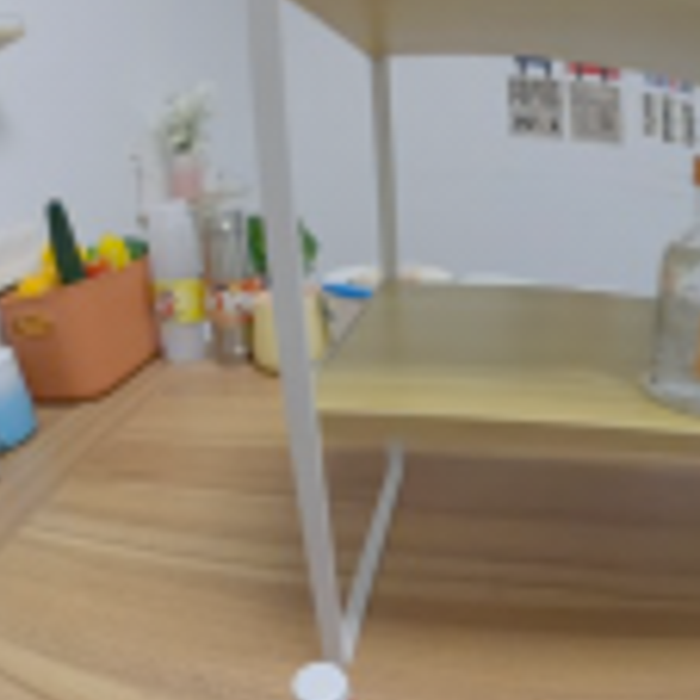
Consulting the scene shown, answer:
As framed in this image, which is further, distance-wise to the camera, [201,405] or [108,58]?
[108,58]

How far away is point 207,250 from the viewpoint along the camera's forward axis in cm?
63.8

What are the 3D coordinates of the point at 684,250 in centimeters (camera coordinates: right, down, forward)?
(11.8, -4.2, 16.6)

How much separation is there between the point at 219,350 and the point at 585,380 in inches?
21.26

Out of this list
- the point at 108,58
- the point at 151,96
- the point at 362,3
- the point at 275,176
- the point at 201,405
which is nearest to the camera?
the point at 275,176

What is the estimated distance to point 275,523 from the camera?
14.88 inches

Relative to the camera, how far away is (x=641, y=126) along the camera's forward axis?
1.63 metres

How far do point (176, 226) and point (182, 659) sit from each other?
521mm

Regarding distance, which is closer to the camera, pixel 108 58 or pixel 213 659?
pixel 213 659

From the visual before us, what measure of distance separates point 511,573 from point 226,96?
5.901ft

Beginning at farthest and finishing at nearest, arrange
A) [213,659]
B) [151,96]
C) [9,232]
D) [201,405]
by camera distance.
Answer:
[151,96], [9,232], [201,405], [213,659]

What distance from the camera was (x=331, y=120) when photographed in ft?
6.17

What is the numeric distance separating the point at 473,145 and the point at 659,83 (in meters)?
0.77

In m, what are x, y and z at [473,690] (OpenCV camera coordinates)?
(0.063, 0.171, 0.231)

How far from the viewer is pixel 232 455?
1.568ft

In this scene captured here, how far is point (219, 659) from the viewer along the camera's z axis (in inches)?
10.28

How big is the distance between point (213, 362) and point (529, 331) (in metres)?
0.52

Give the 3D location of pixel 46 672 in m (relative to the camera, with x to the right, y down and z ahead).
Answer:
(-0.189, 0.183, 0.246)

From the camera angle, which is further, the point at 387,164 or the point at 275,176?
the point at 387,164

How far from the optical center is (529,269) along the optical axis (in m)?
1.92

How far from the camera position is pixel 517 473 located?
1.372 ft

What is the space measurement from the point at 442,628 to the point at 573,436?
16.3 centimetres

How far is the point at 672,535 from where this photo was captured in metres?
0.33
